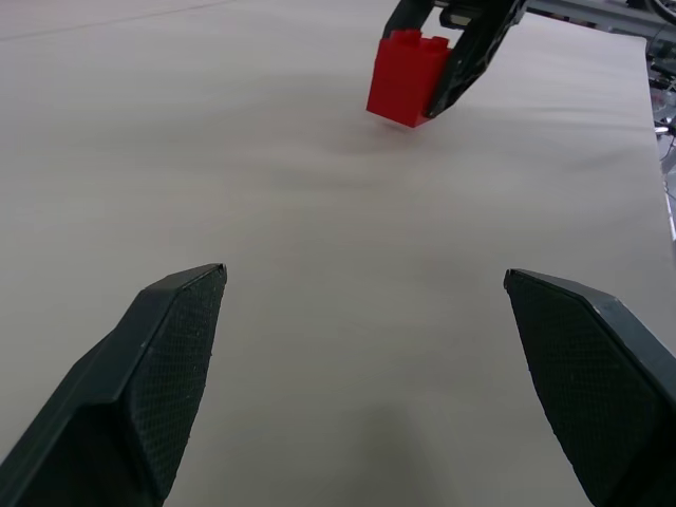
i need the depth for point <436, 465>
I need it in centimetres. Point <436, 465> sits about 9.7 centimetres away.
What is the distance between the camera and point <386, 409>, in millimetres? I'd say 108 millimetres.
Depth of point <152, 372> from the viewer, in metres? Approximately 0.064 metres.
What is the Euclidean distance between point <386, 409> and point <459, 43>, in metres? Close to 0.196 metres.
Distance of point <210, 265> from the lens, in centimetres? It's about 9.8 centimetres away.
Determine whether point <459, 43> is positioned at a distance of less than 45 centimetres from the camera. yes
